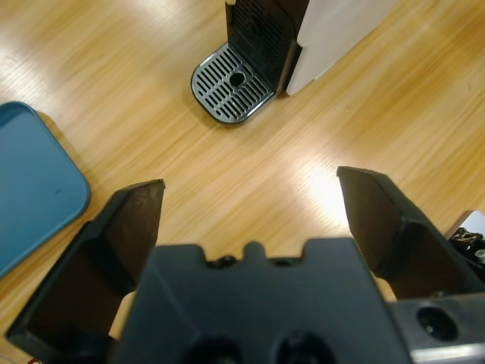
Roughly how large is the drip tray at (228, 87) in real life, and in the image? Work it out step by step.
Physical size ≈ 8.4 cm
Opposite edges: (203, 62), (252, 113)
Apparent size = √((252 - 203)² + (113 - 62)²) = 71 px
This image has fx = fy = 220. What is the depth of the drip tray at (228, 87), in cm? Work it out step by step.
Depth = focal length · physical size / apparent size = 220 · 8.4 / 71 = 26.0 cm
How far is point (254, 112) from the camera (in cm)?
26.8
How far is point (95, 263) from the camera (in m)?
0.074
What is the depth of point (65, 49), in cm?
28.3
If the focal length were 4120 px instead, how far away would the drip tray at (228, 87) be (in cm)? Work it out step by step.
Depth = focal length · physical size / apparent size = 4120 · 8.4 / 71 = 487.4 cm
